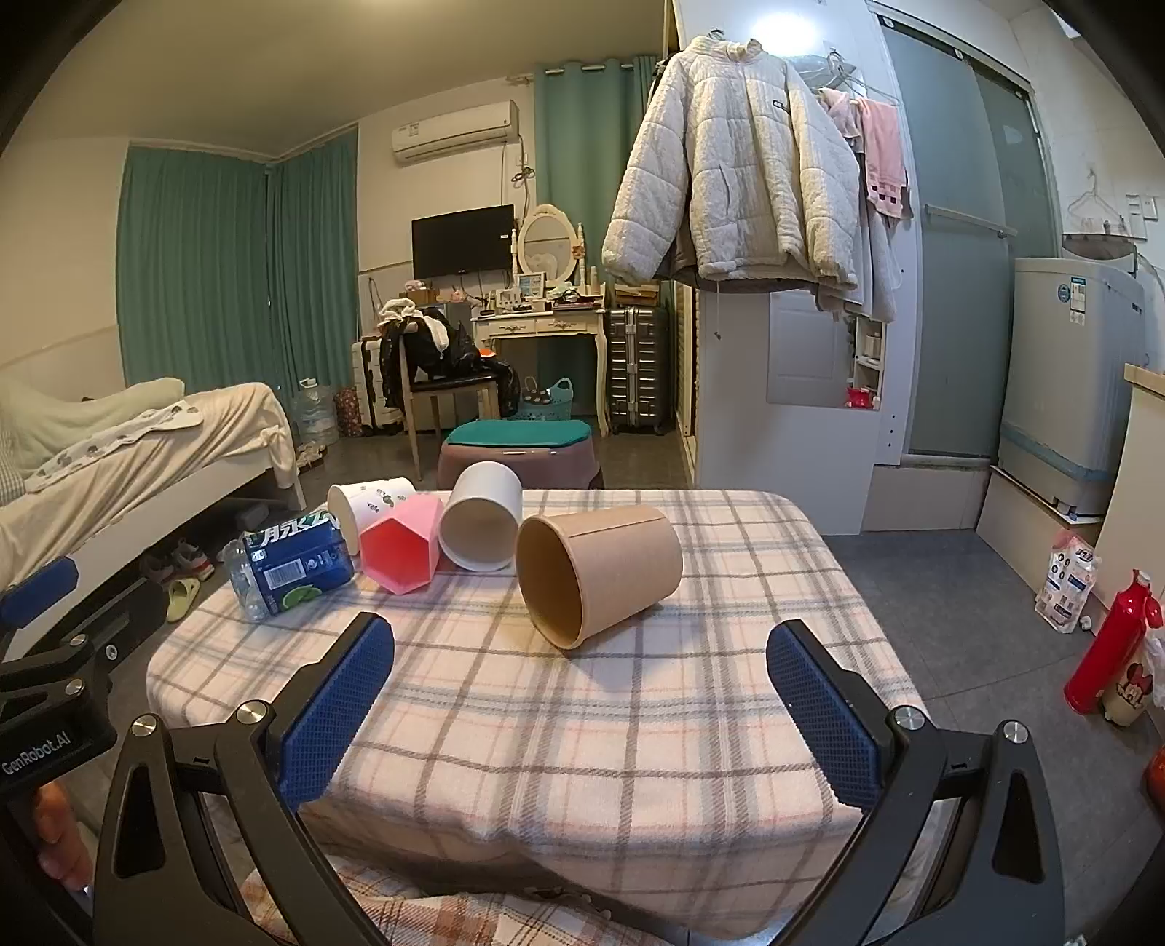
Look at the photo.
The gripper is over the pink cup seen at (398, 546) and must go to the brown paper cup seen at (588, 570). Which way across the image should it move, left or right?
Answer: right
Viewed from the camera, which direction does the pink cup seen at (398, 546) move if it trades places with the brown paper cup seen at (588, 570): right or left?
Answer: right
